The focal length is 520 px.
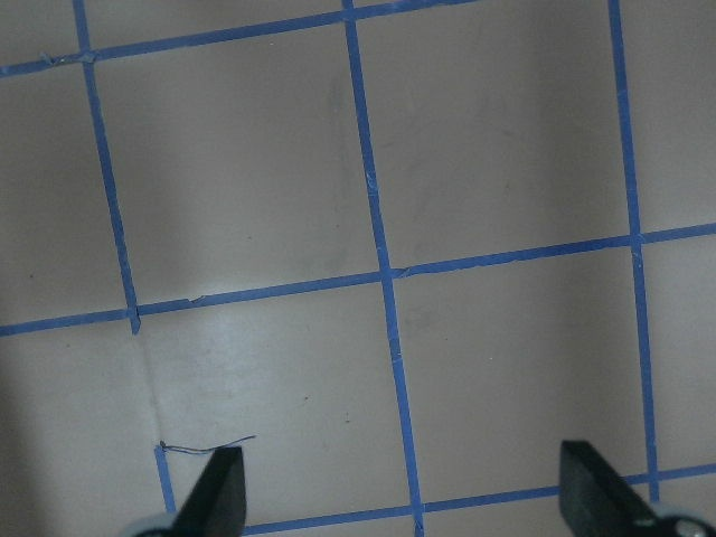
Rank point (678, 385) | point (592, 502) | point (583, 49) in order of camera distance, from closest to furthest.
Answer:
point (592, 502) → point (583, 49) → point (678, 385)

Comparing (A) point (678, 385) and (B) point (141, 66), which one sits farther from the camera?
(A) point (678, 385)

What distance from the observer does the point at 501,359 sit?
0.506 m

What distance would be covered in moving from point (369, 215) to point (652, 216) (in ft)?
0.874

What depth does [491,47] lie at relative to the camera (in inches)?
18.60

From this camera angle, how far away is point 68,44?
0.475 meters

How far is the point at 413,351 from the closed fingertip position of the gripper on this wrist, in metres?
0.349

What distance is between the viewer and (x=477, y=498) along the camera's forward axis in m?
0.523

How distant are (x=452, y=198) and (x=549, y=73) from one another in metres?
0.143

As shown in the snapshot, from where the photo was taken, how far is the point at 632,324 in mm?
501

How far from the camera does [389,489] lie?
1.716 ft

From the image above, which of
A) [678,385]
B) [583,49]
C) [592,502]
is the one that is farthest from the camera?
[678,385]

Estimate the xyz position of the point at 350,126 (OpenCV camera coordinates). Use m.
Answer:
(-0.009, -0.131, 0.482)

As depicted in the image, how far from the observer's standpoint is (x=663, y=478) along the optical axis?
519mm

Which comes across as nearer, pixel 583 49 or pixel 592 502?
pixel 592 502

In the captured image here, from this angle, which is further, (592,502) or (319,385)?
(319,385)

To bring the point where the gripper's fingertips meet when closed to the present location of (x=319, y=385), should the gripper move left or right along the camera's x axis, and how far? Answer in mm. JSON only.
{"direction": "left", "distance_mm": 52}

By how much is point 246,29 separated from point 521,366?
1.339 ft

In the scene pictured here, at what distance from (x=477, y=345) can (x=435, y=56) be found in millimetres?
273

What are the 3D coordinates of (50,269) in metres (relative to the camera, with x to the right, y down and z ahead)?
(-0.298, 0.000, 0.500)

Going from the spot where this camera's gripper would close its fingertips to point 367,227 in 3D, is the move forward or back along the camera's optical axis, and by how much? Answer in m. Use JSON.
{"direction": "forward", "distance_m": 0.333}

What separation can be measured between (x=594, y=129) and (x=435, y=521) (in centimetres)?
41.3

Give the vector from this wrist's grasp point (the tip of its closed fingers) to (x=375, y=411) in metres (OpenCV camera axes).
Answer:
(0.003, 0.083, 0.353)

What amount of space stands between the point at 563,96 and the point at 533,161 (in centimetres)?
6.4

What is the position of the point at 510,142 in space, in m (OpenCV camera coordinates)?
(0.139, -0.117, 0.482)

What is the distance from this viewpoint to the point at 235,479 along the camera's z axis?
136 millimetres

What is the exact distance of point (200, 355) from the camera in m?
0.509
